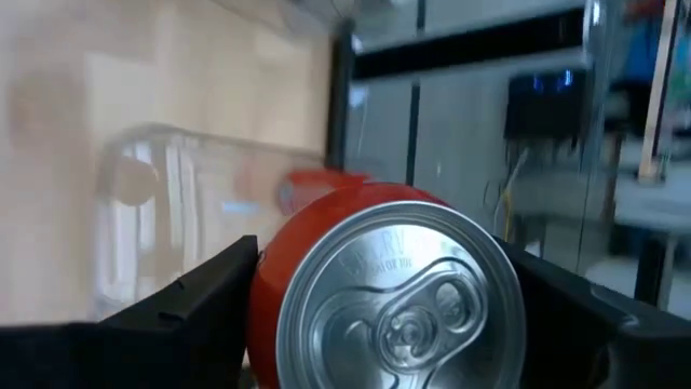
<question>Depth reading at the red can at column 377, row 292? Round it. Tell me briefly.</question>
<answer>From the lens, the red can at column 377, row 292 is about 7 cm away.</answer>
<question>What's the camera's distance to the spot at pixel column 411, row 50? Round it. Tell me briefly.</question>
<answer>The distance from the camera to the spot at pixel column 411, row 50 is 121 cm.</answer>
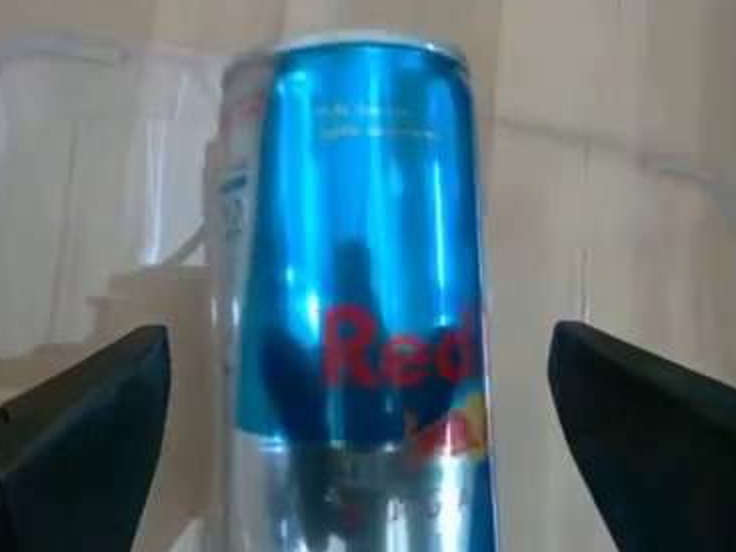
<question>Depth reading at the spot at pixel column 83, row 175? Round it. Tell me briefly.</question>
<answer>From the lens, the spot at pixel column 83, row 175 is about 14 cm away.</answer>
<question>What's the camera's distance to the blue can at column 355, row 297? Round it. Tell me briefly.</question>
<answer>The distance from the camera to the blue can at column 355, row 297 is 10 cm.</answer>
